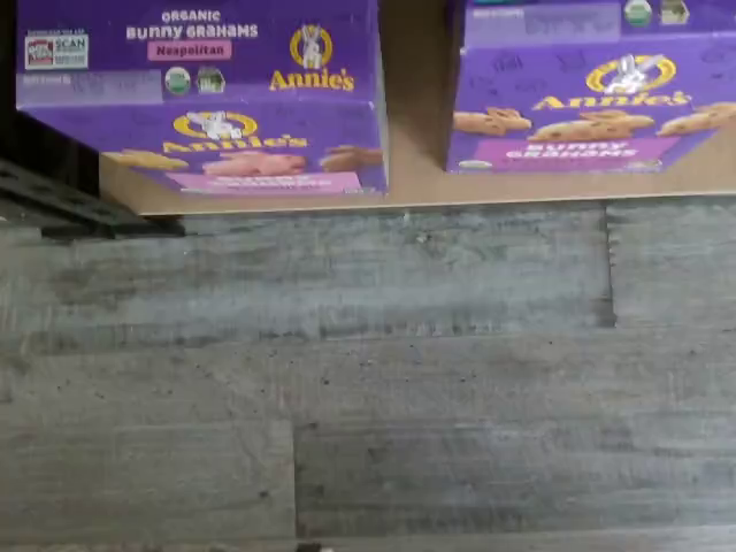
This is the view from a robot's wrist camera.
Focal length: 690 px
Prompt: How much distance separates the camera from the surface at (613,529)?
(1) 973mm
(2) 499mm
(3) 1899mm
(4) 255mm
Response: (2) 499mm

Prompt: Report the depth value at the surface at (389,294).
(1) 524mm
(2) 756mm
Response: (1) 524mm

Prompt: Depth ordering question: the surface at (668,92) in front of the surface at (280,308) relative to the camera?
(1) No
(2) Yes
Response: (2) Yes

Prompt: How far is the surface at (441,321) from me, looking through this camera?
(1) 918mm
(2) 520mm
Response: (2) 520mm

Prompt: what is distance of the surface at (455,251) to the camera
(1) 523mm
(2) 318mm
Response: (1) 523mm

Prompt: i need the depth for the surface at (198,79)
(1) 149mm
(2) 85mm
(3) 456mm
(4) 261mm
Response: (4) 261mm

